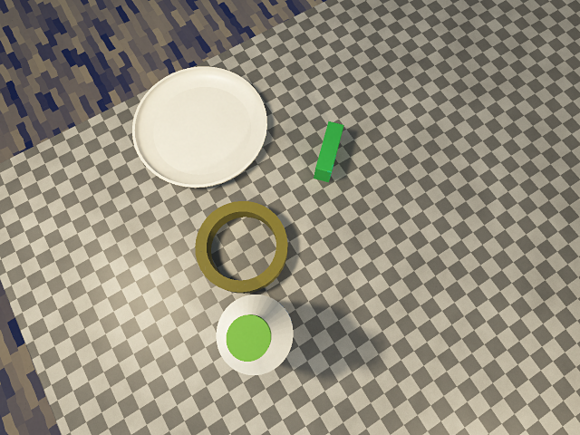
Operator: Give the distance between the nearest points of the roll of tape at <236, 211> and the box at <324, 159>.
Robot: Around 6.9 cm
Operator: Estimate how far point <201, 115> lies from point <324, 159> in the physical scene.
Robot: Around 17.2 cm
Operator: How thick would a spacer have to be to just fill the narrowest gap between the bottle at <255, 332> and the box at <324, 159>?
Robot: Around 15.2 cm
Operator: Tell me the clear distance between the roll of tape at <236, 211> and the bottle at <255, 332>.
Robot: Around 0.9 cm
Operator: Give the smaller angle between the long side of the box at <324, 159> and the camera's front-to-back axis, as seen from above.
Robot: Around 15 deg
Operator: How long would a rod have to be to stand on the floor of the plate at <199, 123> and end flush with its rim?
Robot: Around 1.3 cm
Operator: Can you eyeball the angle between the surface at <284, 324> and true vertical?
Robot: Around 31 deg
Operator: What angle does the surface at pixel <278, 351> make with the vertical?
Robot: Around 31 deg
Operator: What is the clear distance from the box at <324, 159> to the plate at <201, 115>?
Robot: Around 6.9 cm
